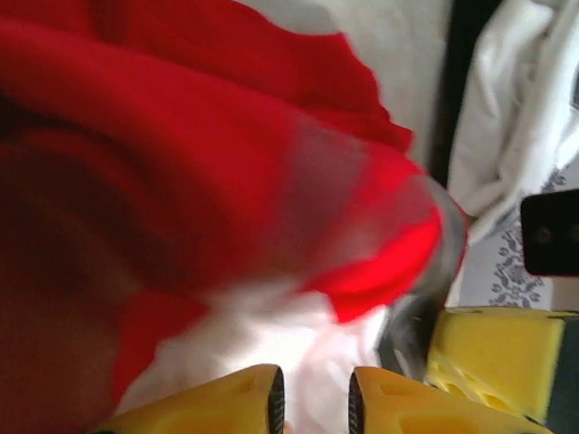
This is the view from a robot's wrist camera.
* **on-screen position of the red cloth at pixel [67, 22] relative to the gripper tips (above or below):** Above
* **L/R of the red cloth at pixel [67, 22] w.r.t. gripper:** Left
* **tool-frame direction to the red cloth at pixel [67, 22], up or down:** Up
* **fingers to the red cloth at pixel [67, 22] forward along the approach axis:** 3.1 cm
